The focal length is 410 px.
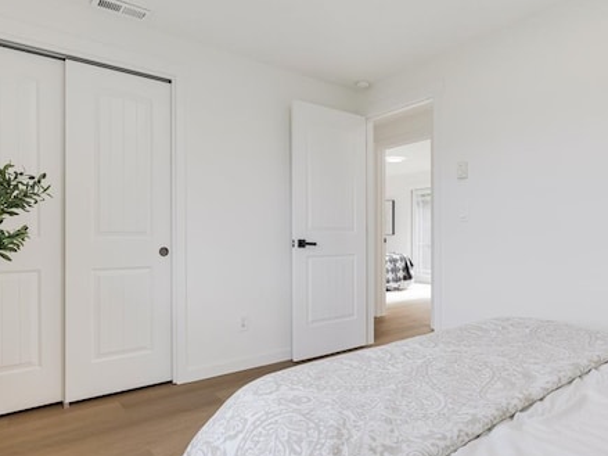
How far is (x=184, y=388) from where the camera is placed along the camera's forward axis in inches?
106

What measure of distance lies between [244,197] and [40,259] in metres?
1.31

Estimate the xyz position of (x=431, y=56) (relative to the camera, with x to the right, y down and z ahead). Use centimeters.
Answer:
(94, -126, 301)

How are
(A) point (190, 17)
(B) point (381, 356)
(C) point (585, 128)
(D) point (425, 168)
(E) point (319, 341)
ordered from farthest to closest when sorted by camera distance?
(D) point (425, 168) > (E) point (319, 341) > (A) point (190, 17) > (C) point (585, 128) > (B) point (381, 356)

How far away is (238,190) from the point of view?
3.05m

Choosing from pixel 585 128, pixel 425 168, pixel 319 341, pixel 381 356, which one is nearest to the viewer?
pixel 381 356

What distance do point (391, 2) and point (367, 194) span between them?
1.66 metres

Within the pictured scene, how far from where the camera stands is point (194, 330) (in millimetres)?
2837

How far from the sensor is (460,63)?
2.84 meters

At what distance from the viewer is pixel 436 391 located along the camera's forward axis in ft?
3.22

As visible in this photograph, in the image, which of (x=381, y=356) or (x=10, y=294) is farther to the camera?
(x=10, y=294)

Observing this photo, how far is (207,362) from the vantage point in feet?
9.47

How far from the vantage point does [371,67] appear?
10.7ft

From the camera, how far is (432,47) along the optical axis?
2883mm

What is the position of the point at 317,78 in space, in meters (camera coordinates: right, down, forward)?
(0.13, -1.25, 3.49)

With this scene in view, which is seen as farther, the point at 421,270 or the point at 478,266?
the point at 421,270

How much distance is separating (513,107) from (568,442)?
7.49ft

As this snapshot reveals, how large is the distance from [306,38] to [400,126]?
2054 mm

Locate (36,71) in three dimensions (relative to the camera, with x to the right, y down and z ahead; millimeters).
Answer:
(-1514, -886, 2445)

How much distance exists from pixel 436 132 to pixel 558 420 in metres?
2.44

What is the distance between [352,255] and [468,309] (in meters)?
1.10

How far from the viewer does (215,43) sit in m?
2.91

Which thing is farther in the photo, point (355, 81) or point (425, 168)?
point (425, 168)
